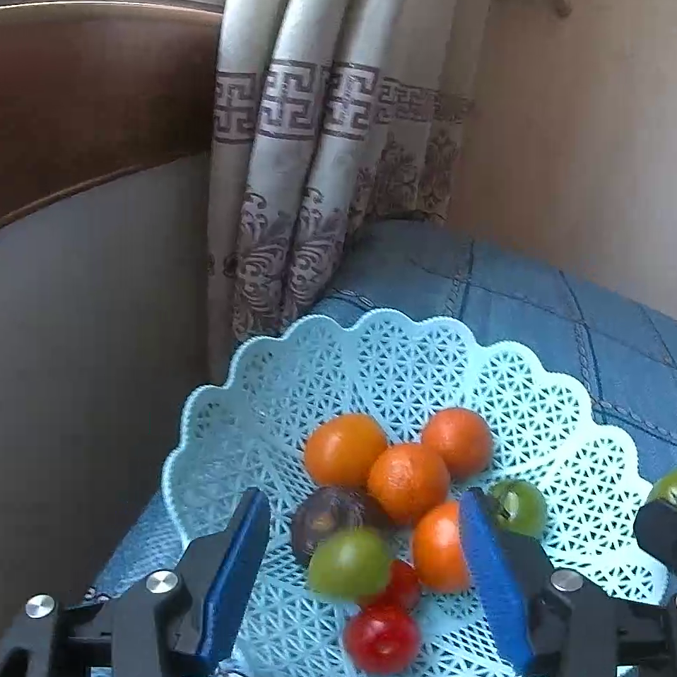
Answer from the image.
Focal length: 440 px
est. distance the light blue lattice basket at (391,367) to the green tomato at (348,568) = 134 millimetres
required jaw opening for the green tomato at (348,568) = 28 millimetres
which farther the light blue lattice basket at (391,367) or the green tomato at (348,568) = the light blue lattice basket
